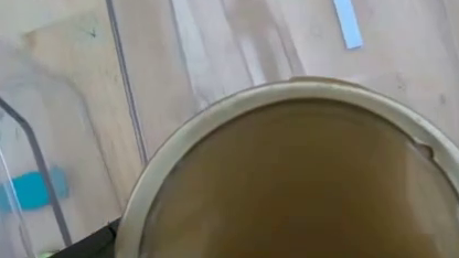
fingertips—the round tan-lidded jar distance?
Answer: The fingertips are 2.2 inches from the round tan-lidded jar.
